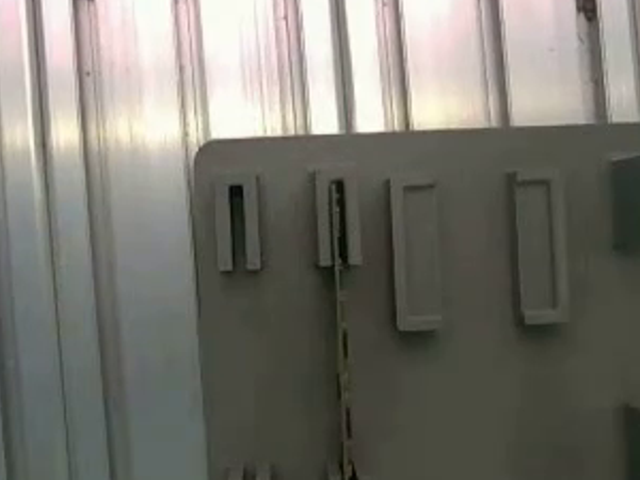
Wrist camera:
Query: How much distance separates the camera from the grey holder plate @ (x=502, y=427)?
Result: 0.327 m
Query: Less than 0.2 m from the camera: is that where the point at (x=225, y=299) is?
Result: Nope
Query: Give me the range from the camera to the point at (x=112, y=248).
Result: 0.328 m
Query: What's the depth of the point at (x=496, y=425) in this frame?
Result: 0.327 m
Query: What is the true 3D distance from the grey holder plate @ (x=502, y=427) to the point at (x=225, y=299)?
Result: 0.116 m
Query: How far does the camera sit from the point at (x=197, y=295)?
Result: 0.327 m
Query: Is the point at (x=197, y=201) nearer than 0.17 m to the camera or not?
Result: Nope
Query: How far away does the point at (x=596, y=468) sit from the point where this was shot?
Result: 0.330 m
